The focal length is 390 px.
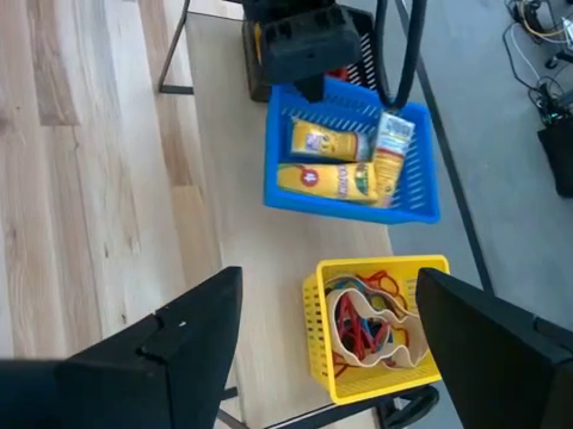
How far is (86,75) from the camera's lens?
1.590ft

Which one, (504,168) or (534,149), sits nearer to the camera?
(504,168)

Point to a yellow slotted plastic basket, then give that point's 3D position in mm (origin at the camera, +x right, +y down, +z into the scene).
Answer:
(371, 328), at (78, 105, 354)

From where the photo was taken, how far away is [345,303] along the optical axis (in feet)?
1.109

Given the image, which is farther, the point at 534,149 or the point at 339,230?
the point at 534,149

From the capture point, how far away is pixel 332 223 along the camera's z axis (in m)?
0.409

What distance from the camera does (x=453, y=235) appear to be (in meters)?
1.911

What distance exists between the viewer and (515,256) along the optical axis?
209.2cm

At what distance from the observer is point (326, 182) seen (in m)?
0.270

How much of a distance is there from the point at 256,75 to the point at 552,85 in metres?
3.212

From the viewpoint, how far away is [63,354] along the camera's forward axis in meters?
0.400

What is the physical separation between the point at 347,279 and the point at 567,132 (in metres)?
2.830

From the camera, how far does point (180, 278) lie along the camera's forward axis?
18.52 inches

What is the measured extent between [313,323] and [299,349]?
34mm

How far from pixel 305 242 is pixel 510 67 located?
291.5 cm

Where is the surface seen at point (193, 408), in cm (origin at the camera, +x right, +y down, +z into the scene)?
(-1.7, 3.6, 7.1)

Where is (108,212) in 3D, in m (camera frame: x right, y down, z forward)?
(-0.208, -0.002, 0.454)
